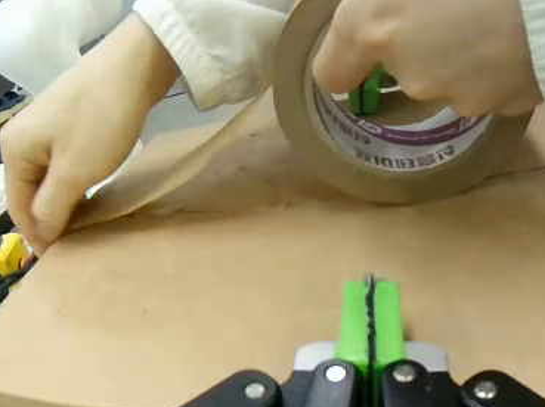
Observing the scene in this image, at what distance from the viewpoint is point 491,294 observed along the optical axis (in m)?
0.150

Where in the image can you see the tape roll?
(378, 101)

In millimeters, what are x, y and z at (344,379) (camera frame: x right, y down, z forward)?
(15, 38, 108)

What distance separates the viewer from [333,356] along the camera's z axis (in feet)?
0.410

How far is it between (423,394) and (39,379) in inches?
6.05

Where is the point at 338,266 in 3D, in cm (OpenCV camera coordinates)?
(2.5, 2.4, 20.2)

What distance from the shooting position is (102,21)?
29.30 inches

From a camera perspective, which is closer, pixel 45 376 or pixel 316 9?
pixel 45 376

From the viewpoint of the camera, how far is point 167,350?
7.34 inches

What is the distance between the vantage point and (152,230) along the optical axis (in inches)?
10.68

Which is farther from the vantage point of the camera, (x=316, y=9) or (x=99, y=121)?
(x=99, y=121)

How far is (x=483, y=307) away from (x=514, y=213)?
65mm

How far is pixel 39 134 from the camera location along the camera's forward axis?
270 mm

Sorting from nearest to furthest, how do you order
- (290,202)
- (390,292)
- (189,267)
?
(390,292) → (189,267) → (290,202)

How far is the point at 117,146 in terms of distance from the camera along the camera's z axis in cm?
27.1

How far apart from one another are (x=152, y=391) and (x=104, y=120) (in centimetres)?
15.0

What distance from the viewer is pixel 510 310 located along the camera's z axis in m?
0.141

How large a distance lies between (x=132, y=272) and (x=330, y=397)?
0.156 m
